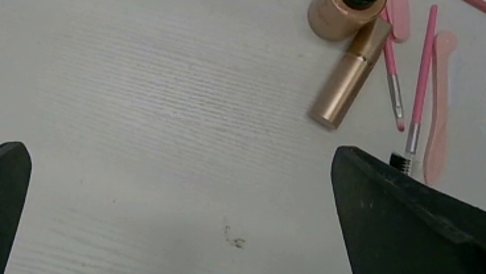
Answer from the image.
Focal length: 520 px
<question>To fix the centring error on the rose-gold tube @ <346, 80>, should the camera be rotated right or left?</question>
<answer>right</answer>
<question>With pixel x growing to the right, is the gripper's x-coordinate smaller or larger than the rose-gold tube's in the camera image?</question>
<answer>smaller</answer>
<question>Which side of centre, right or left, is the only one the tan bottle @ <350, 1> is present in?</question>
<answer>right</answer>
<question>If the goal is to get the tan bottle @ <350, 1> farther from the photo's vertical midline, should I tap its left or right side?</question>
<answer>left</answer>
